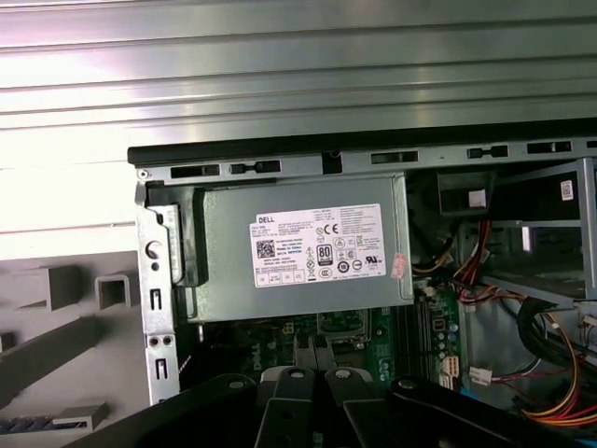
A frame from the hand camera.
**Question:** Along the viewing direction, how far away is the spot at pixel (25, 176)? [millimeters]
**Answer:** roughly 365 millimeters

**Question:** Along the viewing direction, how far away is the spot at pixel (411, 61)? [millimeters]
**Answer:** roughly 372 millimeters

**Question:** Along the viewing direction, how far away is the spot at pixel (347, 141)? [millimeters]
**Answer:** roughly 207 millimeters

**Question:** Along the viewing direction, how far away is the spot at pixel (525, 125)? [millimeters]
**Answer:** roughly 211 millimeters

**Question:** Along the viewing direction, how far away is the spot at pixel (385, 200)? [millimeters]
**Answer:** roughly 218 millimeters

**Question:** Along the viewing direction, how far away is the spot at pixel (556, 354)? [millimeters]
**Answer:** roughly 328 millimeters

